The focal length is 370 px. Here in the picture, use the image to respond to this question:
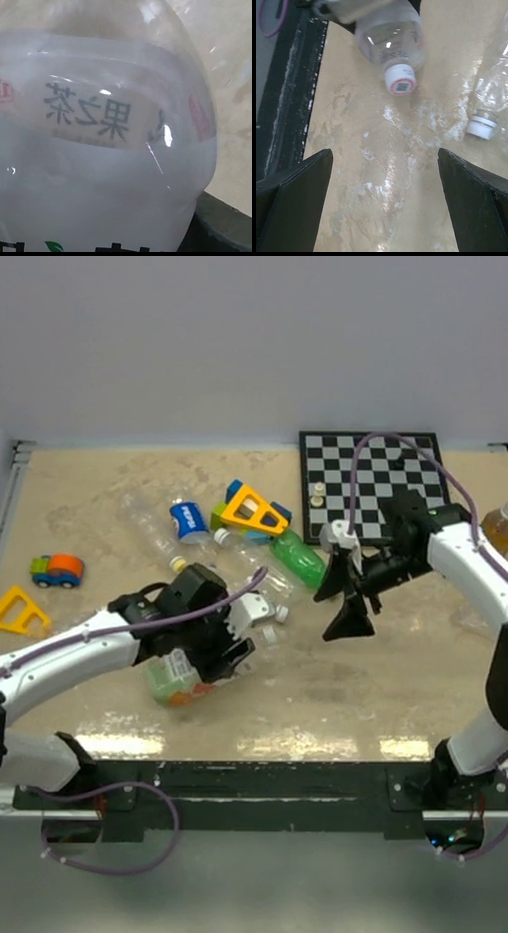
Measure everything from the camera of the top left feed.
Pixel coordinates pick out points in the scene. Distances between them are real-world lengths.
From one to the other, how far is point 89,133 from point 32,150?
13mm

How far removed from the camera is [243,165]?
0.786ft

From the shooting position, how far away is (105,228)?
0.09 m

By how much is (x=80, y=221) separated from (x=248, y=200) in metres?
0.18

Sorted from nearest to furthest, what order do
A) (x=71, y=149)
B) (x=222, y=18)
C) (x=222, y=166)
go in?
(x=71, y=149)
(x=222, y=18)
(x=222, y=166)

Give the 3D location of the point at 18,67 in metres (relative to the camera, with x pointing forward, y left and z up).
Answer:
(0.083, 0.025, 0.014)

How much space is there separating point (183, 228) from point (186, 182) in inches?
0.48

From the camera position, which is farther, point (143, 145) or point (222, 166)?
point (222, 166)

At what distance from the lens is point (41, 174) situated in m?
0.08

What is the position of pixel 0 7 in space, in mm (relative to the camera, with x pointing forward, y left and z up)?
(188, 67, 63)

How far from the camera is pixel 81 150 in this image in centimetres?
8.0

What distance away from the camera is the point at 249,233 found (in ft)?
0.26

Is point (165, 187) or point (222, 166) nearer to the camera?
point (165, 187)

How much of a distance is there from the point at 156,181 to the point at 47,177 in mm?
24

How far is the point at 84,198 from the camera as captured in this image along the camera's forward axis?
8.4cm

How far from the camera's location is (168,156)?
8.2 cm

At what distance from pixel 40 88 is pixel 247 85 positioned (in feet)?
0.56

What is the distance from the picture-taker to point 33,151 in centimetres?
8.1

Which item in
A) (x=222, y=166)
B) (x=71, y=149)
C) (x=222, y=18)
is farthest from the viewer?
(x=222, y=166)

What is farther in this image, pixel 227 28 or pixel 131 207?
pixel 227 28

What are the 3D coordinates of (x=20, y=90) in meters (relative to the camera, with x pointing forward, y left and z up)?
(0.081, 0.024, 0.008)

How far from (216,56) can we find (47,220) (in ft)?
0.52

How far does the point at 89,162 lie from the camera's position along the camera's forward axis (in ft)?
0.26
